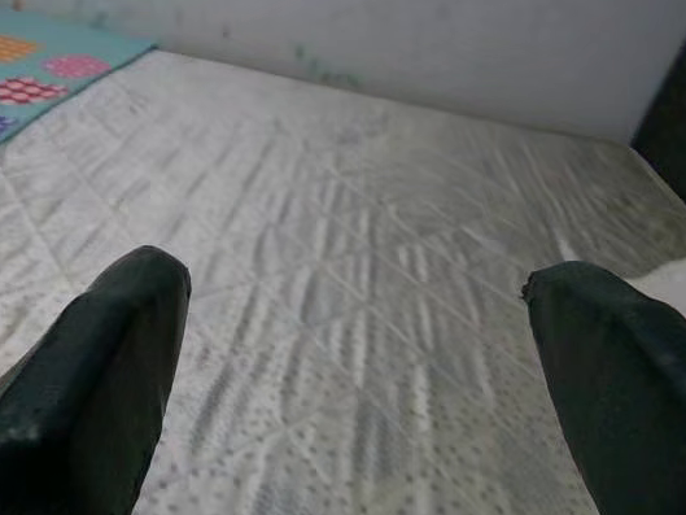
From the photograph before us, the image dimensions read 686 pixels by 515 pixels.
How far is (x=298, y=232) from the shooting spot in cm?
73.4

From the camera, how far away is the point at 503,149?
1.128m

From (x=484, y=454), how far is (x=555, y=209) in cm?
57.7

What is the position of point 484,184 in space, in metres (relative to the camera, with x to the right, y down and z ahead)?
(0.251, -0.130, 0.979)

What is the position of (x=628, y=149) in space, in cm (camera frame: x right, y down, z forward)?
(64.5, -24.4, 125.3)

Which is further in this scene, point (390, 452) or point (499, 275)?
point (499, 275)

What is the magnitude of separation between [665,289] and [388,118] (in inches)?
26.26

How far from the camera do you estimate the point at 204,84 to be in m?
1.114

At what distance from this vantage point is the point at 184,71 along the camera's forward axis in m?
1.151

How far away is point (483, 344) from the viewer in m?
0.632

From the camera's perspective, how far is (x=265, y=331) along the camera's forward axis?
0.569m

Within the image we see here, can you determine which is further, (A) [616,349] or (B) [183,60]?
(B) [183,60]

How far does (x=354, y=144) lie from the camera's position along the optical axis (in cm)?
101.0

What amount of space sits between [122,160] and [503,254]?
0.589m

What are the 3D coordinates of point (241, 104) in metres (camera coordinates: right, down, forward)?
(-0.204, -0.306, 1.066)

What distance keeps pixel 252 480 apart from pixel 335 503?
2.73 inches

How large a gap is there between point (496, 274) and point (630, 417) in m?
0.702

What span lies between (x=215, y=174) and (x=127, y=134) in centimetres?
18.4

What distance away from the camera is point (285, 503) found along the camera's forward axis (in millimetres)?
422

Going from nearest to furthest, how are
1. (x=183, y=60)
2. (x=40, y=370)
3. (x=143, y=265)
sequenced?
(x=40, y=370) < (x=143, y=265) < (x=183, y=60)

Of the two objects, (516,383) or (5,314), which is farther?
(516,383)

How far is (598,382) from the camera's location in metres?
0.083

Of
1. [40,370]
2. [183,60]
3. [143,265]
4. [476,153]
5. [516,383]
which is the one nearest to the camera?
[40,370]
